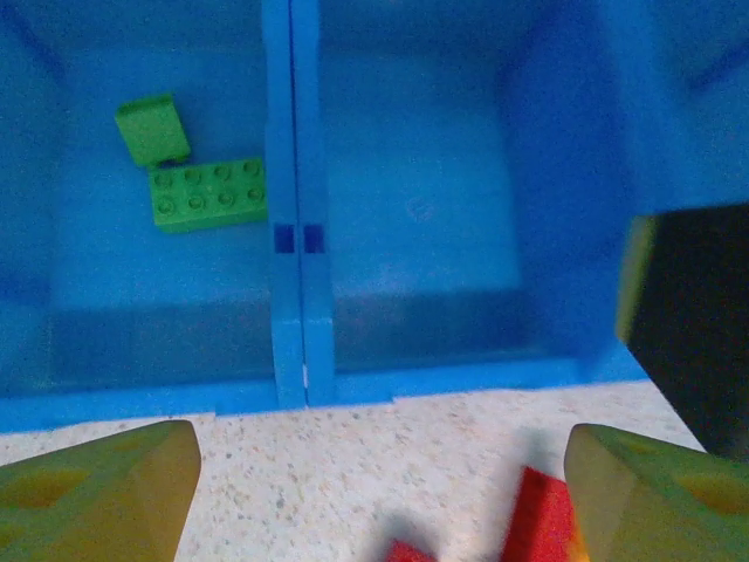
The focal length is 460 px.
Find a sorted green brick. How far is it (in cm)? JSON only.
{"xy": [149, 123], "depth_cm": 24.8}
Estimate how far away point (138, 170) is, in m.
0.269
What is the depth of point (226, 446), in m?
0.254
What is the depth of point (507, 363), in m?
0.230
